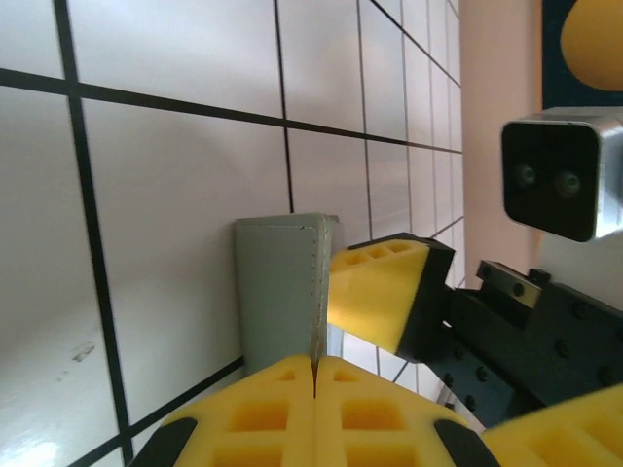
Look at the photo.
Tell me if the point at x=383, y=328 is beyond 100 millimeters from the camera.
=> yes
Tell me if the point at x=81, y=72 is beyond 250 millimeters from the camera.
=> no
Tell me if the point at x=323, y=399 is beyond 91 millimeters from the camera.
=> no
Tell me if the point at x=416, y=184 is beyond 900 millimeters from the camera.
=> no
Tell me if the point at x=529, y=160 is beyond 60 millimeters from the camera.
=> yes
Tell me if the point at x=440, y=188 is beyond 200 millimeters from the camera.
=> yes
